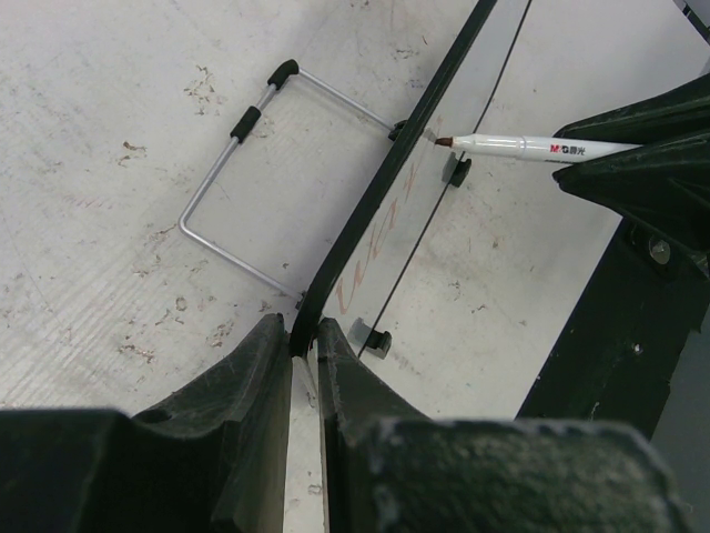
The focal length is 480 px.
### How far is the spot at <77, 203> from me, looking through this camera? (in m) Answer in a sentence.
From where the picture was taken, the spot at <77, 203> is about 0.287 meters away.

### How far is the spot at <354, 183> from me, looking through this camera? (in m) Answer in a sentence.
From where the picture was taken, the spot at <354, 183> is about 0.369 meters away.

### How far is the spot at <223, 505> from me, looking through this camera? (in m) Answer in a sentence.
From where the picture was taken, the spot at <223, 505> is about 0.061 meters away.

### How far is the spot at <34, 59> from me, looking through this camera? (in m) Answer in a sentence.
From where the picture was taken, the spot at <34, 59> is about 0.292 meters away.

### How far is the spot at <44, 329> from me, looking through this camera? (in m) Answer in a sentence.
From where the picture was taken, the spot at <44, 329> is about 0.267 meters away.

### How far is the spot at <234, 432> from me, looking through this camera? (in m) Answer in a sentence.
From where the picture was taken, the spot at <234, 432> is about 0.067 meters away.

